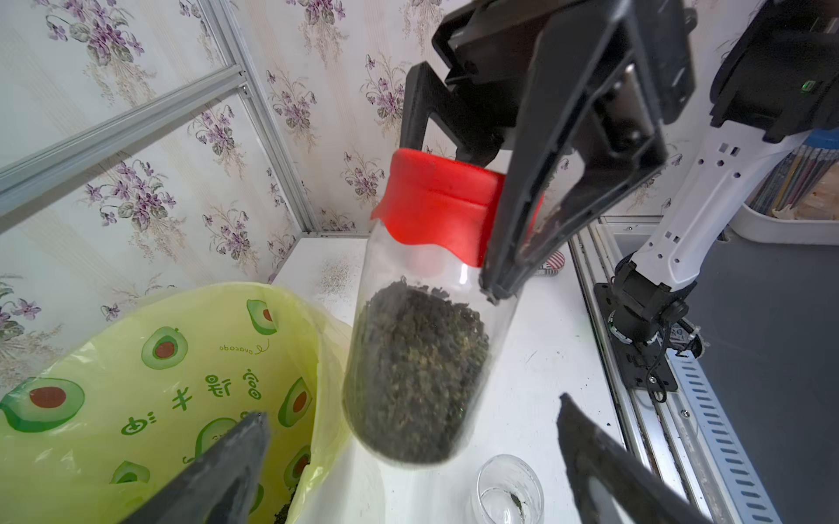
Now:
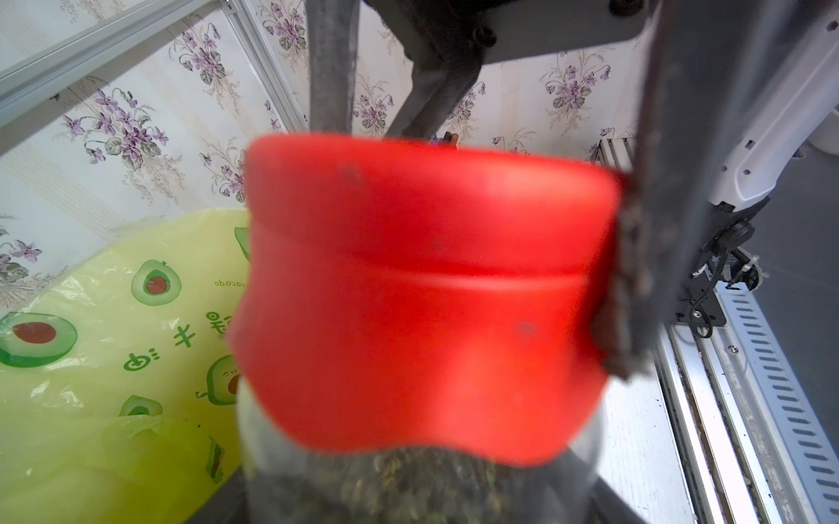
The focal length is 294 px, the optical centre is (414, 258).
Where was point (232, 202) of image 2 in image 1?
[227, 260]
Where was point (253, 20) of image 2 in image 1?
[265, 103]
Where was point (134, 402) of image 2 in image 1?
[125, 469]
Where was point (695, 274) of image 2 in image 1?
[649, 342]
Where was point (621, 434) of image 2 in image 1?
hidden
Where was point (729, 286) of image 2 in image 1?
[678, 353]
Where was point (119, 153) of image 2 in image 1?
[130, 216]
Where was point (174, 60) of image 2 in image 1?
[191, 135]
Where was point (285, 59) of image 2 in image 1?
[289, 135]
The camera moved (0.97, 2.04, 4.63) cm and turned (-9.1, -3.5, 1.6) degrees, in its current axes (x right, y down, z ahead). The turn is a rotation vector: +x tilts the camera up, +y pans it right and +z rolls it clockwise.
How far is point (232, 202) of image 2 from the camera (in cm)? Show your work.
Same point in image 1: (227, 260)
Lens distortion: small
With the camera's turn undone = (227, 260) rotated by (9.1, 3.5, -1.6) degrees = (249, 219)
Disparity in x = 249 - 232 = 17 px
Pixels from centre = 249 - 414 = -165 px
Depth = (focal length · move right - pixels from centre · move ahead) / disparity = (294 · 0.97 - (-165) · 4.63) / 17 = (285.18 - (-763.95)) / 17 = 1049.13 / 17 = 61.7 cm
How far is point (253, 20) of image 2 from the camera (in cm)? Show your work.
Same point in image 1: (265, 103)
Lens distortion: small, but non-square pixels can throw off triangulation
Depth ≈ 60.2 cm
